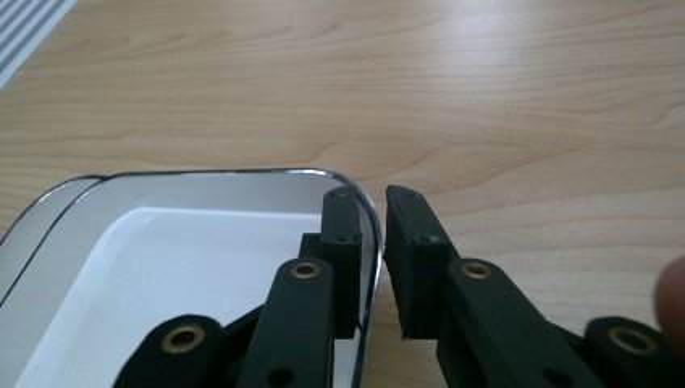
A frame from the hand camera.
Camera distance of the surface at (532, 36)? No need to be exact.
0.19 m.
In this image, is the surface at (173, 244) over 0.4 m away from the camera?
No.
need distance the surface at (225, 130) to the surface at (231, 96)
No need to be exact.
0.03 m.
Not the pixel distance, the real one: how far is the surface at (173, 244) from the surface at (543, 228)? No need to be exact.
0.16 m.
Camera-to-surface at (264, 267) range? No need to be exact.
0.15 m.
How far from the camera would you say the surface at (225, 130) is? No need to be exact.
0.20 m.
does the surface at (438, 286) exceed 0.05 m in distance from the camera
Yes.
